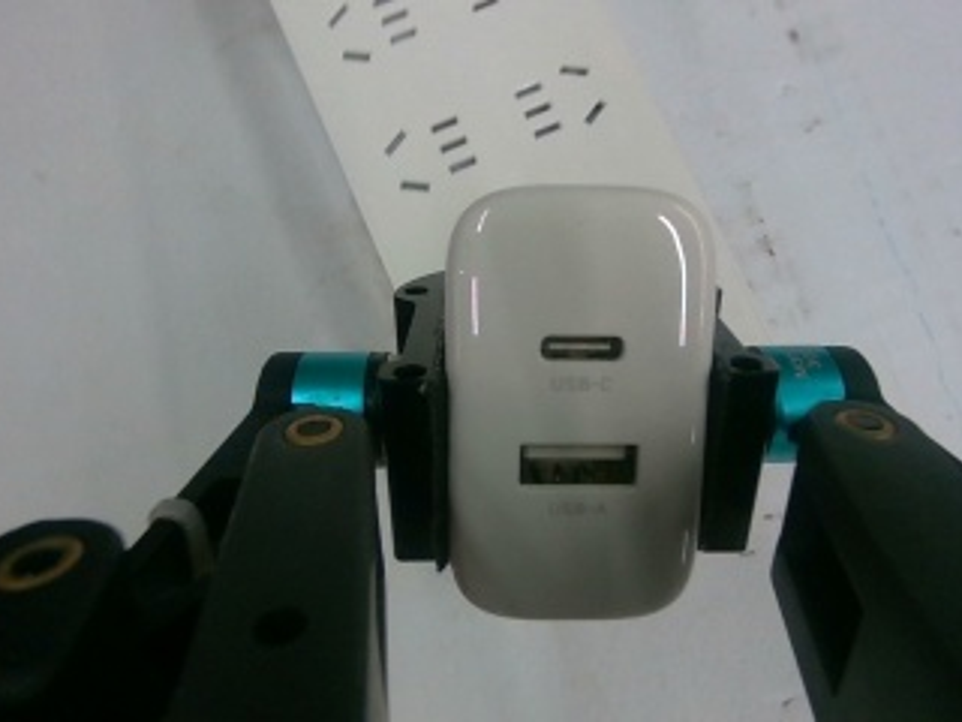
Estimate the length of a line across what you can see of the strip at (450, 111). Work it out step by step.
Actual span ≈ 8.4 cm
Edge pixels: (335, 144), (627, 61)
Span in the image = √((627 - 335)² + (144 - 61)²) = 304 px
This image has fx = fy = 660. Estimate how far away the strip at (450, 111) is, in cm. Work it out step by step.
Distance from the camera = focal length × actual span / span in the image = 660 × 8.4 / 304 = 18.2 cm
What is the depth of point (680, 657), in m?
0.19
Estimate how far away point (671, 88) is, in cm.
21.4
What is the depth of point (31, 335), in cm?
19.8
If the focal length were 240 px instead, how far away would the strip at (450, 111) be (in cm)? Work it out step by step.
Distance from the camera = focal length × actual span / span in the image = 240 × 8.4 / 304 = 6.6 cm
